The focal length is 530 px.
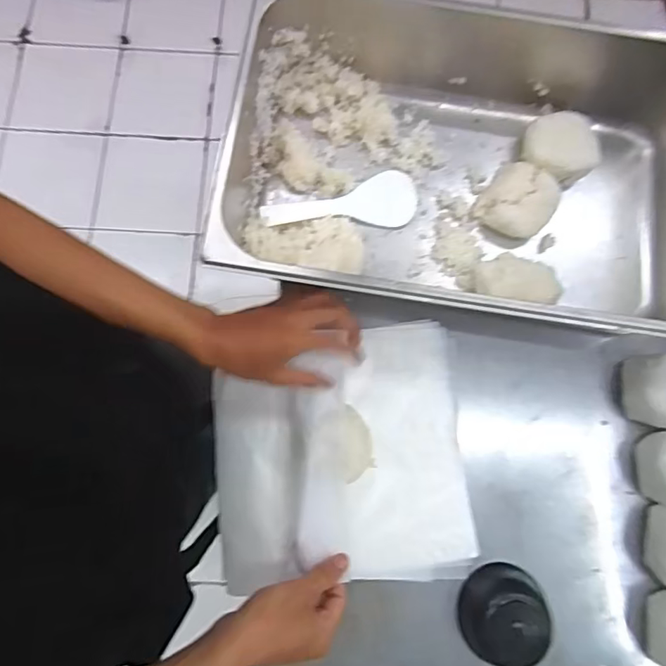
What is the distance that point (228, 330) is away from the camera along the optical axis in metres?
0.504

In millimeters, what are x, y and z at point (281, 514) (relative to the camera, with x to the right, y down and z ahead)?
(-54, 187, 575)

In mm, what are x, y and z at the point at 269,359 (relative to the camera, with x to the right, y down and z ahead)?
(-60, 23, 506)

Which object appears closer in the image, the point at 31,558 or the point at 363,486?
the point at 31,558

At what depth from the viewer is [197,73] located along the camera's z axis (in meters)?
1.605

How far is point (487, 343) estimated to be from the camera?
24.52 inches

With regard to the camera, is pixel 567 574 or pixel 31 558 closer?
pixel 31 558

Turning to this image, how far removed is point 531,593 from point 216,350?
387 millimetres

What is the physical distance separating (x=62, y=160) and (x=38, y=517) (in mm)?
1465

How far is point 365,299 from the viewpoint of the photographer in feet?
2.052

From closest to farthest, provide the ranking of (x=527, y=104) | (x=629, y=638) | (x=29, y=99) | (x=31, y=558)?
(x=31, y=558) → (x=629, y=638) → (x=527, y=104) → (x=29, y=99)

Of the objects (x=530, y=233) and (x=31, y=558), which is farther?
(x=530, y=233)

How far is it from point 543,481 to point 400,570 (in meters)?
0.181

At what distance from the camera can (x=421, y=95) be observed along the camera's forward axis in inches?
25.32

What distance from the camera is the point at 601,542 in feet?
1.941

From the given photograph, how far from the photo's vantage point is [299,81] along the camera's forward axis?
24.90 inches

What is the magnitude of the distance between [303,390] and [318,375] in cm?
2.3

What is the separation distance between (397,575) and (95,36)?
1768 mm

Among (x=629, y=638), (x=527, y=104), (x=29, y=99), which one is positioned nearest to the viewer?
(x=629, y=638)

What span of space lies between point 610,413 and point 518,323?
0.141 meters

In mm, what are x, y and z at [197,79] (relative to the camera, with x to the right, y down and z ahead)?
(-425, -798, 1604)

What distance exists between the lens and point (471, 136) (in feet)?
2.116

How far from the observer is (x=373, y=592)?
0.569 m
